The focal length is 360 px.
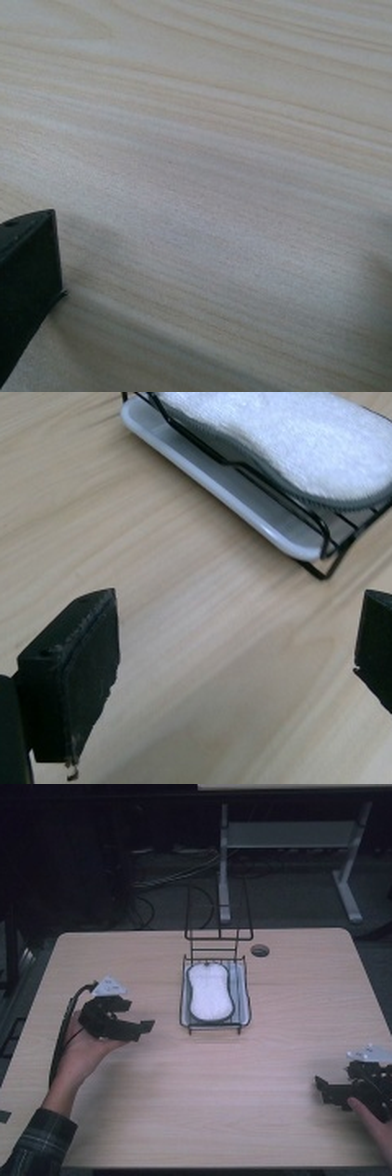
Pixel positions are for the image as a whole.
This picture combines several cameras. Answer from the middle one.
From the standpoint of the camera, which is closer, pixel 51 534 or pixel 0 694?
pixel 0 694

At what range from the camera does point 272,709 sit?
17.0 cm

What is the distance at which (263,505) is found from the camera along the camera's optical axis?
204 mm

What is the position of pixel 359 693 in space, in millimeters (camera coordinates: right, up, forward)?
(82, -53, 174)

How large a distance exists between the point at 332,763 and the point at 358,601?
0.294 feet

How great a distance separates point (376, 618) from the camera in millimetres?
88

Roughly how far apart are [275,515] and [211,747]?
0.126 metres

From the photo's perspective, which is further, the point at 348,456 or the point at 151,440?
the point at 151,440

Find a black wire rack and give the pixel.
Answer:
(342, 543)

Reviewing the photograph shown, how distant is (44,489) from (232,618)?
6.11 inches

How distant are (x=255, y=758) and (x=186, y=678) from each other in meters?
0.048

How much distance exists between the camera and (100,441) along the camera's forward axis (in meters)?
0.269

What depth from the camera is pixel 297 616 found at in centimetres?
19.5

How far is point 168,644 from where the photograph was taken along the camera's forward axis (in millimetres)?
185

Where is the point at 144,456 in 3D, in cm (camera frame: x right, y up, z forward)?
(-3.7, 9.6, 26.1)

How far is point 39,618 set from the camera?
7.56 inches

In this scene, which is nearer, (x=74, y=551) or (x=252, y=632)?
(x=252, y=632)

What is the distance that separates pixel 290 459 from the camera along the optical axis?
0.603 ft

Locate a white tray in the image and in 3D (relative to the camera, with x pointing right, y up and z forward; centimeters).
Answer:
(221, 484), at (1.6, 6.5, 22.2)
